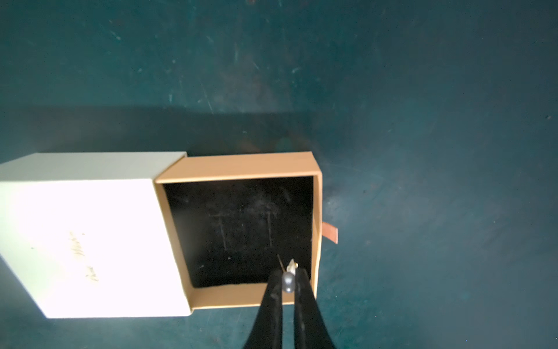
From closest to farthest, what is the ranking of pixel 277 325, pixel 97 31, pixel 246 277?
pixel 277 325, pixel 97 31, pixel 246 277

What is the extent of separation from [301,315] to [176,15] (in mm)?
140

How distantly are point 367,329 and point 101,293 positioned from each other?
224 millimetres

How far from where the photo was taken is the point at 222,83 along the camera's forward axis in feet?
0.37

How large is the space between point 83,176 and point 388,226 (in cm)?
19.0

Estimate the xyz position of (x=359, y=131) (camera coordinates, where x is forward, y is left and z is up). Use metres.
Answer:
(0.123, -0.049, 0.024)

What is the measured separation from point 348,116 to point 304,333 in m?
0.10

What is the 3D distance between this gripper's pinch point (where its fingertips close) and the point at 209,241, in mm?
59

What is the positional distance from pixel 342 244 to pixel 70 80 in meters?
0.20

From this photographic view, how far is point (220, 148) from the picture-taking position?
12.6cm

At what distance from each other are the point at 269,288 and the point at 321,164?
0.08 m

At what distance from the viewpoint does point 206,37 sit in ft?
0.34

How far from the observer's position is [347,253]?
0.521ft

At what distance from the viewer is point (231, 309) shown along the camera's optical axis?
18.3cm

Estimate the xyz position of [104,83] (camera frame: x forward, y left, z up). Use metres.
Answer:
(0.111, 0.100, 0.046)

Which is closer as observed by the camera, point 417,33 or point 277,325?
point 277,325

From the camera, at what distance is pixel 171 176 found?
96mm

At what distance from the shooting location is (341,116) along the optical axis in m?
0.12

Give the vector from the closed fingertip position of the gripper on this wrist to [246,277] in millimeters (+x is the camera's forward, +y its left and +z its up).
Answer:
(46, 25, -21)

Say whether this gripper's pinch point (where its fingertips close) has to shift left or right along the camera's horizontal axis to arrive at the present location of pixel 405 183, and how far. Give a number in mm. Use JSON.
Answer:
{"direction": "right", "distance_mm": 86}

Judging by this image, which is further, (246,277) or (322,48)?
(246,277)

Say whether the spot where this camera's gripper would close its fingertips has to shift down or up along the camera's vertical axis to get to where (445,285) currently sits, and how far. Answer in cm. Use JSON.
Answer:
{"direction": "down", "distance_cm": 4.4}

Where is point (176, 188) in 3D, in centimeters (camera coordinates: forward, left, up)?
(11.0, 5.9, -0.9)

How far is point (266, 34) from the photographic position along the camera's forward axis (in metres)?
0.10

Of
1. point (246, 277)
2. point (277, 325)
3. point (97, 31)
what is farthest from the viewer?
point (246, 277)

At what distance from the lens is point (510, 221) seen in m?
0.15

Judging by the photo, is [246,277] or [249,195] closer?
[249,195]
